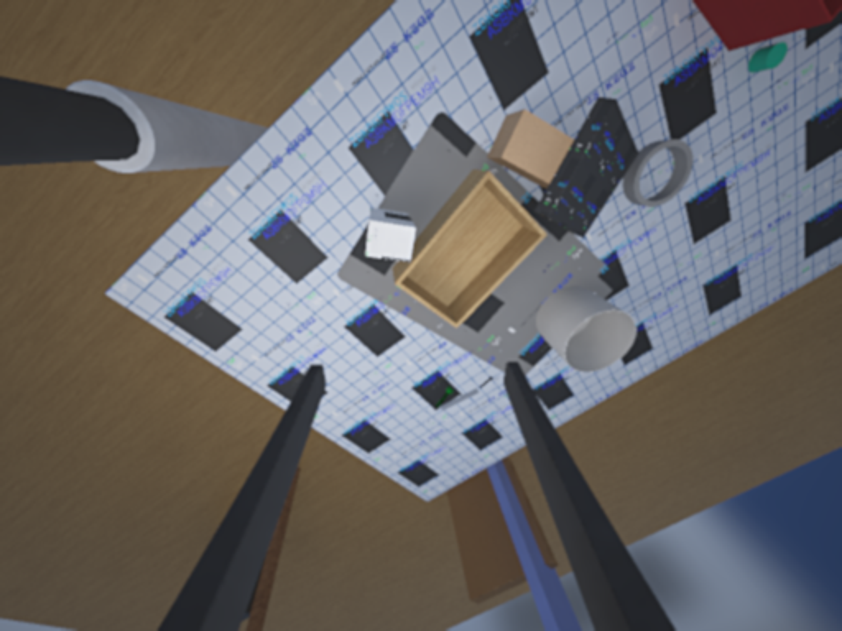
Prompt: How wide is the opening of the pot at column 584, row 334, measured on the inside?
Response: 5 inches.

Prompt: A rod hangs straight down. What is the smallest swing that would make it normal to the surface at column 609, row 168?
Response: 32°.

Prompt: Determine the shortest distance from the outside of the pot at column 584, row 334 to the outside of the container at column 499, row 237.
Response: 5 inches.

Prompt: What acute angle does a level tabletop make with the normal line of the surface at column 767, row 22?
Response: 0°.

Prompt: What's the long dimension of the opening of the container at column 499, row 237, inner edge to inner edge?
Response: 7 inches.

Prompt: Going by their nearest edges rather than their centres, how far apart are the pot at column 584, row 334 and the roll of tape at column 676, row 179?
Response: 6 inches.

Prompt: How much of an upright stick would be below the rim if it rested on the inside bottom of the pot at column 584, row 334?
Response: 4 inches.

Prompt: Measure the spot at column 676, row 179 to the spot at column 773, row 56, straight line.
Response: 7 inches.

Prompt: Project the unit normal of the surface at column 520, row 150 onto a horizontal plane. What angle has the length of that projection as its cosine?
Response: 90°.

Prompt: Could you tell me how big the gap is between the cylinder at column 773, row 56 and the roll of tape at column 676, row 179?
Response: 5 inches.

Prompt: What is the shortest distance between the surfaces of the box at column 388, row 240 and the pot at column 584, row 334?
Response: 11 inches.

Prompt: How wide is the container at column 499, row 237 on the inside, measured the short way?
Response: 5 inches.

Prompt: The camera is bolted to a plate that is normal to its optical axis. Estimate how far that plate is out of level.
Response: 29°.

